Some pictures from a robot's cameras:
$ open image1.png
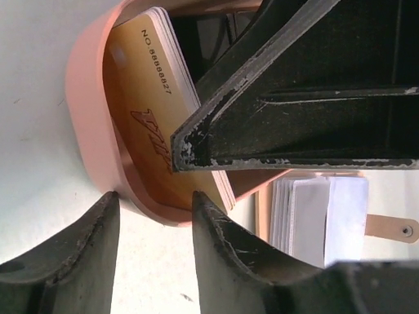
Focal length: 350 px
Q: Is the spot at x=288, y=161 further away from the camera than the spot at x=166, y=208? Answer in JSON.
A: {"result": false}
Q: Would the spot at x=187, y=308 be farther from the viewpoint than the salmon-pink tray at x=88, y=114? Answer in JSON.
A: {"result": true}
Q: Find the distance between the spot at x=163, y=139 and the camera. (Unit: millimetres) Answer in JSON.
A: {"result_mm": 147}
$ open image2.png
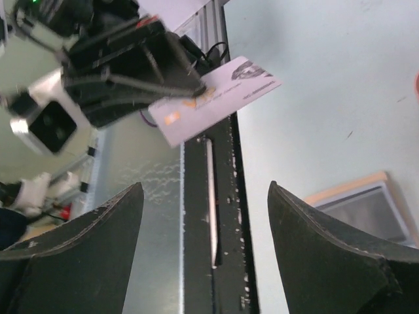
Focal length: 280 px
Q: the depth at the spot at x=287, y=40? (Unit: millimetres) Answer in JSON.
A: {"result_mm": 520}
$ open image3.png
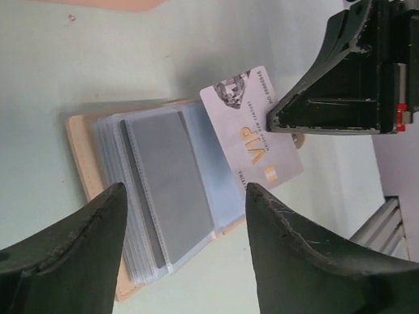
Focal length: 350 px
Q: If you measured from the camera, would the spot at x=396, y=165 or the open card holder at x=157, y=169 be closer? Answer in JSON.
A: {"result": "open card holder at x=157, y=169"}
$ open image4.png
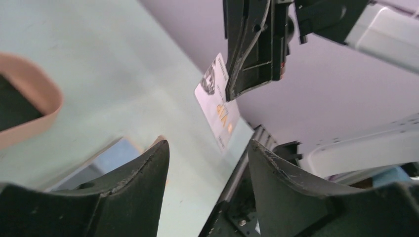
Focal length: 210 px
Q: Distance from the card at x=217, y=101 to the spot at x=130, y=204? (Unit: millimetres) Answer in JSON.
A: {"result_mm": 130}
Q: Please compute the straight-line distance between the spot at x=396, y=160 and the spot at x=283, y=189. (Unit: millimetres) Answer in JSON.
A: {"result_mm": 335}
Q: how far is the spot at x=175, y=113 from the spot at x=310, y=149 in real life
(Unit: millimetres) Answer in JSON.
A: {"result_mm": 281}
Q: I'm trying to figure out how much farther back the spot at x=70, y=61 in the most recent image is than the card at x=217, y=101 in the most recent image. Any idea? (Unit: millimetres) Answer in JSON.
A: {"result_mm": 172}
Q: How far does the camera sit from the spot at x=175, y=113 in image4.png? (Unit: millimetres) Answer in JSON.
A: {"result_mm": 472}
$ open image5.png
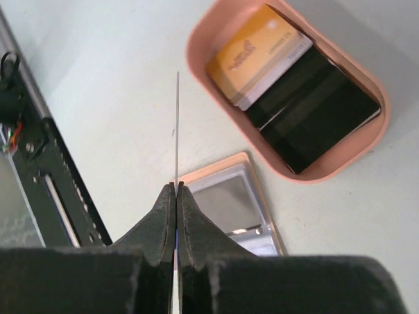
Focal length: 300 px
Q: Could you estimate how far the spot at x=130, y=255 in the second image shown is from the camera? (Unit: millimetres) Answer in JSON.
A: {"result_mm": 123}
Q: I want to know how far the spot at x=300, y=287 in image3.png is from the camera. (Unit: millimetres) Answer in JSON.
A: {"result_mm": 77}
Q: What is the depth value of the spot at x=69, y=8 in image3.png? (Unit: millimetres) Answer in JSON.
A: {"result_mm": 194}
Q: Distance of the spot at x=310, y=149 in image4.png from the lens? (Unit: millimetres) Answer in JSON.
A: {"result_mm": 367}
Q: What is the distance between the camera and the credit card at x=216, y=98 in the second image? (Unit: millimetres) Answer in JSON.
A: {"result_mm": 197}
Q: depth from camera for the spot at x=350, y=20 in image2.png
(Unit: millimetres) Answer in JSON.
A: {"result_mm": 445}
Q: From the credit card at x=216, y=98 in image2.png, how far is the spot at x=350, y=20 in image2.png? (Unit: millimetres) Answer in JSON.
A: {"result_mm": 375}
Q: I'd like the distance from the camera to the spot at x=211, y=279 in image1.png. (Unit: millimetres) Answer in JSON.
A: {"result_mm": 89}
